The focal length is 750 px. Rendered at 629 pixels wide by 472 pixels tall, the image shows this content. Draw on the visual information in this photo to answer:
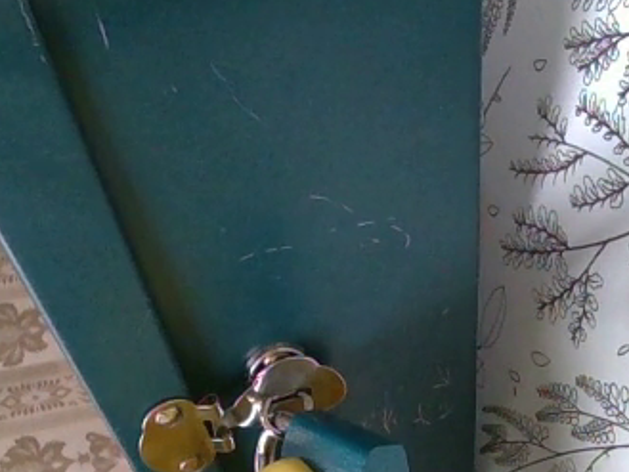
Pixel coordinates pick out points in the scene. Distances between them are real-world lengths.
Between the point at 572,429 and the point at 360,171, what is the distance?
0.259 feet

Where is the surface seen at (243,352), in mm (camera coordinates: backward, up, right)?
(-136, -21, -12)

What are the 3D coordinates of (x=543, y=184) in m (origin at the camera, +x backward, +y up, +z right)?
(-0.156, 0.011, 0.049)

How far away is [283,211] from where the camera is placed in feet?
0.400

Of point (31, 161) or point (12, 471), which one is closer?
point (31, 161)

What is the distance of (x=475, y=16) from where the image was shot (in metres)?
0.115

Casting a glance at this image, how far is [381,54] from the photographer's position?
0.113m

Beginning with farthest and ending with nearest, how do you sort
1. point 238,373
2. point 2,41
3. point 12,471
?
point 12,471 → point 238,373 → point 2,41

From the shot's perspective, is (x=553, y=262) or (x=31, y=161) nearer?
(x=31, y=161)

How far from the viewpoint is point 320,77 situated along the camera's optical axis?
11.1 centimetres

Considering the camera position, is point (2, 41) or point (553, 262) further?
point (553, 262)

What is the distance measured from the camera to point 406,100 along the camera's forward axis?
0.119 metres

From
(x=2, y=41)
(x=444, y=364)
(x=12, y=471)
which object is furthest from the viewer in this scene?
(x=12, y=471)

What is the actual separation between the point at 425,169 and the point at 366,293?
0.027 m

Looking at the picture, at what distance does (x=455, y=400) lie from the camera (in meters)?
0.175

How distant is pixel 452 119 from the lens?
0.124 m

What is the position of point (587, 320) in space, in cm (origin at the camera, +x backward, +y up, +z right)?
(-14.7, -1.7, 5.6)

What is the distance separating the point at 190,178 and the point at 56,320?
3.0 centimetres

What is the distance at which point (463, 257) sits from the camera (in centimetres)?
14.5

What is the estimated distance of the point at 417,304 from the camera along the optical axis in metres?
0.148

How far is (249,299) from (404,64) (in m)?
0.047

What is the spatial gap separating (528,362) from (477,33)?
8.5 centimetres
